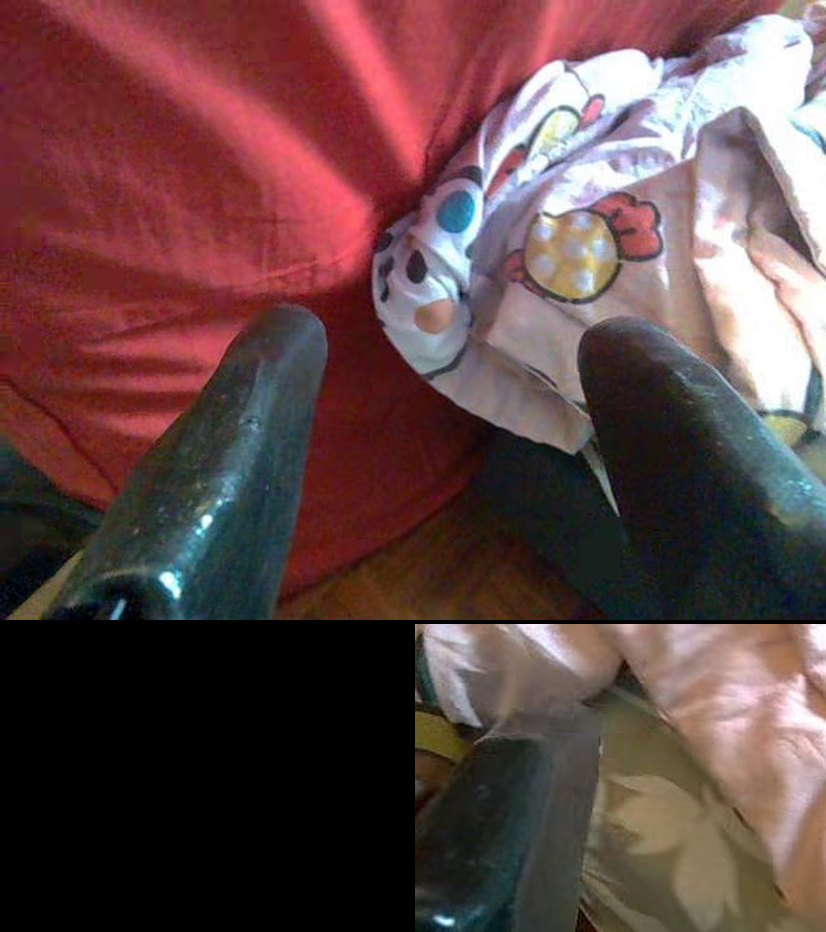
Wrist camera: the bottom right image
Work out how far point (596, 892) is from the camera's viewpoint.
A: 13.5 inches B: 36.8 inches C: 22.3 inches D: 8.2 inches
A
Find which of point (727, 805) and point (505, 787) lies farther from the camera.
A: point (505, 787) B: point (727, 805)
B
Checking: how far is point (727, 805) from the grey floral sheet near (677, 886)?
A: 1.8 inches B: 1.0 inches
A
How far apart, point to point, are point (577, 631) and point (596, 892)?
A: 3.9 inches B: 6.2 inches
B
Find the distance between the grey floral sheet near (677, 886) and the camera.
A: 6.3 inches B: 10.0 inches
B
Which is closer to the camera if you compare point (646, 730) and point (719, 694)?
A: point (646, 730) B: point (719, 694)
B
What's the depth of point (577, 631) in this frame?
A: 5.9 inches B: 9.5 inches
B
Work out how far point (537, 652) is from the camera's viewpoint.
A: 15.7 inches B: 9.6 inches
B
